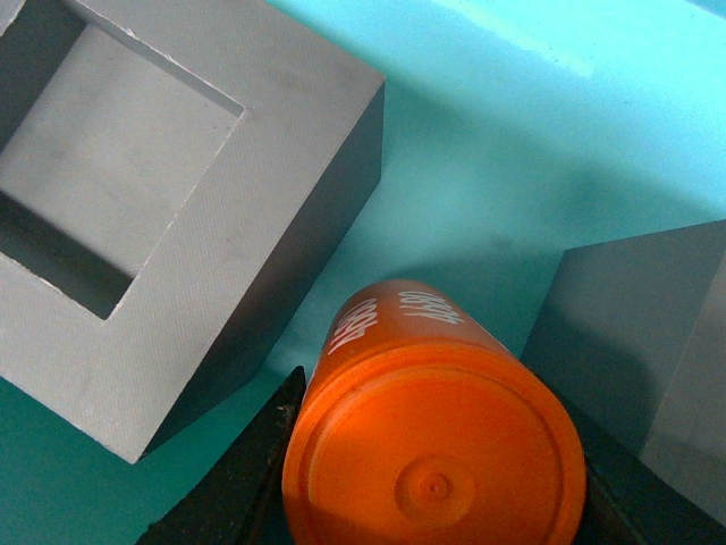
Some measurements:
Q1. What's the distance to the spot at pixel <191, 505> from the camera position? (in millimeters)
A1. 61 millimeters

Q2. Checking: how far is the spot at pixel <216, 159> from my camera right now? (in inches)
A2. 3.4 inches

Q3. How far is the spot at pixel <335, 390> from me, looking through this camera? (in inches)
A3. 2.5 inches

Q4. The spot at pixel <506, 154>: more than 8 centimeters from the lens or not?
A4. Yes

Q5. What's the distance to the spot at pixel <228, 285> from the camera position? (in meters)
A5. 0.085 meters

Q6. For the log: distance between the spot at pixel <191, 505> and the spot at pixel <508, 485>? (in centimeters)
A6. 4.5 centimeters

